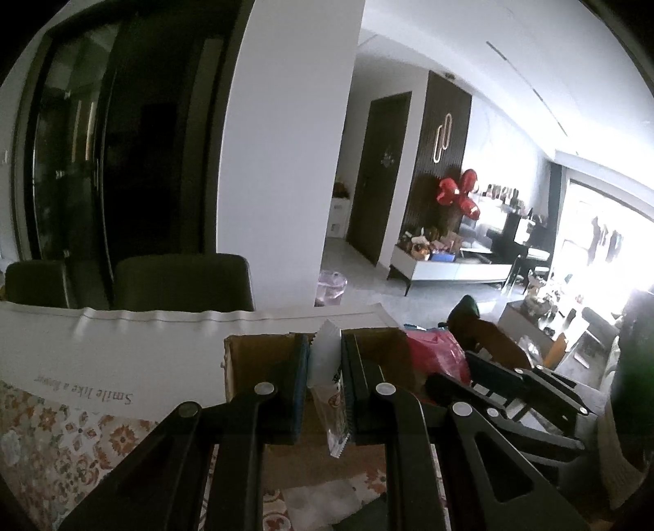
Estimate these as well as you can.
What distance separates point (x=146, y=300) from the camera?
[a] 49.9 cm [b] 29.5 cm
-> a
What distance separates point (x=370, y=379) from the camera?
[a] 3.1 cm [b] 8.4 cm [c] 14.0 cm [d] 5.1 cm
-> b
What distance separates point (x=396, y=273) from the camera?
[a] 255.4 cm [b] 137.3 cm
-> a
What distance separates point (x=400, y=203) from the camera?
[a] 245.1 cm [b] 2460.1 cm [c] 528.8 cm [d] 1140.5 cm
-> a
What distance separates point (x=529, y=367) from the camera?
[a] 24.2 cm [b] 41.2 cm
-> b
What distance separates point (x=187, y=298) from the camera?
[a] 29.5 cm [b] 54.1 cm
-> b
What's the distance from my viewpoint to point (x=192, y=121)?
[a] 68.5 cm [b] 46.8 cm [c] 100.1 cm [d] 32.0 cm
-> c
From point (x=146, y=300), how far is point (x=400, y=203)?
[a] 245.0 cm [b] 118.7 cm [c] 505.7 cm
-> a
